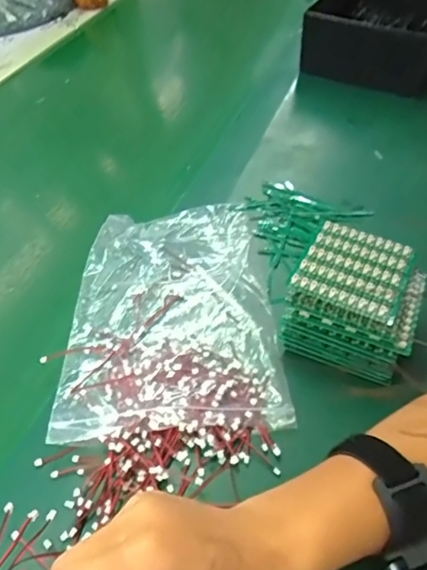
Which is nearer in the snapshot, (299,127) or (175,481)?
(175,481)

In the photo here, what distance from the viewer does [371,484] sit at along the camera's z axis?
283 mm

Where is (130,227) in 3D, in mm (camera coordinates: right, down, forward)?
(-82, -58, 508)

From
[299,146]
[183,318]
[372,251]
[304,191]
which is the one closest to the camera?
[372,251]

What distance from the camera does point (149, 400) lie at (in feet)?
1.245

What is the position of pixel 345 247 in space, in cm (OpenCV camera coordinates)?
(10.7, -3.0, 40.6)

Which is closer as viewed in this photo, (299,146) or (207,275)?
(207,275)

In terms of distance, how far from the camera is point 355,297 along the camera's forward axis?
0.367m

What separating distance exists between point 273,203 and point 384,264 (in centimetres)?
18.3

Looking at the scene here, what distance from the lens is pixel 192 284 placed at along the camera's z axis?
1.541ft

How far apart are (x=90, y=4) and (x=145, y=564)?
105.6 centimetres

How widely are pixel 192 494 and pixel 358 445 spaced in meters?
0.117

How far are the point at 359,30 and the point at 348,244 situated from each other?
43.6 centimetres

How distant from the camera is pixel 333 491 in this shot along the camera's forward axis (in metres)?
0.287

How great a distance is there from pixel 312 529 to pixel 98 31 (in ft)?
3.504

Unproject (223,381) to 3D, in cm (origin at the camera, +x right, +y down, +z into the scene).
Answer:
(0.8, 7.2, 38.6)

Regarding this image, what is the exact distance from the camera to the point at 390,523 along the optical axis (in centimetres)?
27.5

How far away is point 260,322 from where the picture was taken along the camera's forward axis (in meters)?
0.438

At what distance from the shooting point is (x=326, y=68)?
801 millimetres

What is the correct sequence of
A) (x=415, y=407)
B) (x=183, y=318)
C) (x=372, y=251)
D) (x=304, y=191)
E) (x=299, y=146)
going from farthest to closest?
(x=299, y=146) > (x=304, y=191) > (x=183, y=318) > (x=372, y=251) > (x=415, y=407)

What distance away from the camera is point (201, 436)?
365mm

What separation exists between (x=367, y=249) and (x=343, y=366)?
0.095 metres
